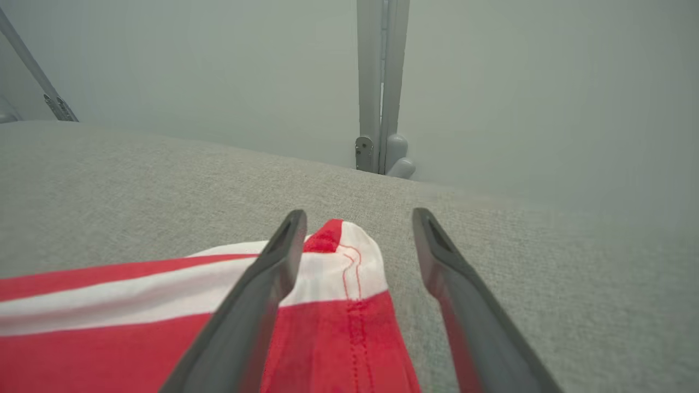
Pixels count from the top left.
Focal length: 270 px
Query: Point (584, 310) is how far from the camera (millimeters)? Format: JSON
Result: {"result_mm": 148}
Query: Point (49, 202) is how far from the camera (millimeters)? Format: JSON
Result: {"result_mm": 212}
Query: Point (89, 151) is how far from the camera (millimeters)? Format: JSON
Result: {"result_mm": 285}
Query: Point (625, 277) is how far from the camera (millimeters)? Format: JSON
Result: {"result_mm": 165}
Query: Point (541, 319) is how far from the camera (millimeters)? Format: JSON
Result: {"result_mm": 144}
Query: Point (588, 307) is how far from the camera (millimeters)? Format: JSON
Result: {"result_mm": 150}
